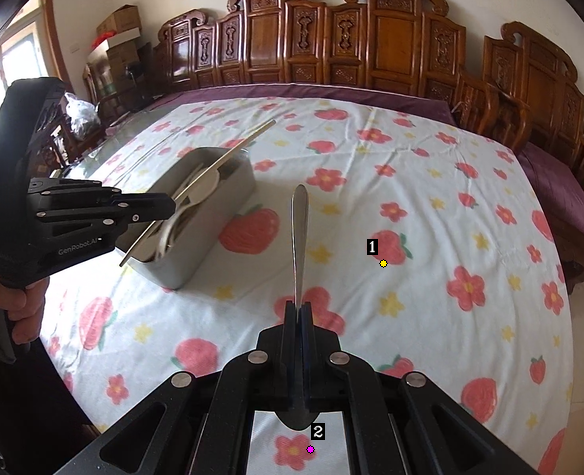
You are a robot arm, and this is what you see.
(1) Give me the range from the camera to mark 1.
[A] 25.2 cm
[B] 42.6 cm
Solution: A
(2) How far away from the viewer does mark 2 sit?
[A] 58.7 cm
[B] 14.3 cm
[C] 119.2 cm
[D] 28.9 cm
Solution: B
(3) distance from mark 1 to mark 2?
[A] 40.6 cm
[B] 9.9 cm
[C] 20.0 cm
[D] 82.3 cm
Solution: C
